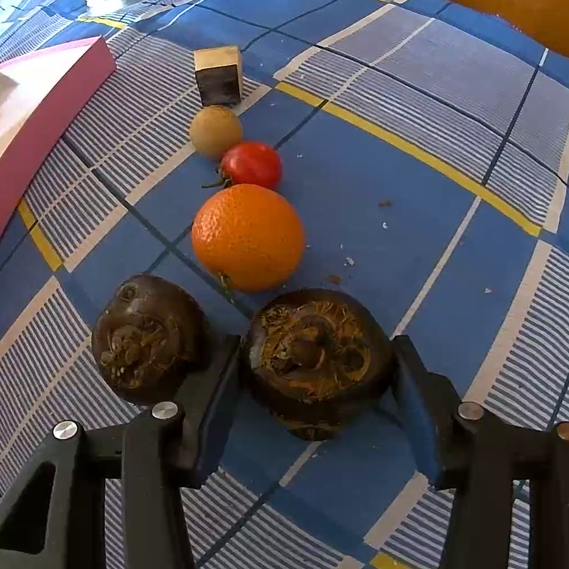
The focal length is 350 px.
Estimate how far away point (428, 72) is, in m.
0.20
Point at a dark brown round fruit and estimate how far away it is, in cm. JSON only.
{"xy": [319, 359], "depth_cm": 10.0}
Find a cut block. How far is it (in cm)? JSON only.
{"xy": [217, 75], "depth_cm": 16.0}
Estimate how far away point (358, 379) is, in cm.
9.8
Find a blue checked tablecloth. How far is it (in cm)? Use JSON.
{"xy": [438, 109], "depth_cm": 17.9}
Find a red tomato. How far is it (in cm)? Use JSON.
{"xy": [252, 164], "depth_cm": 13.9}
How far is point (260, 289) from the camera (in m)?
0.12
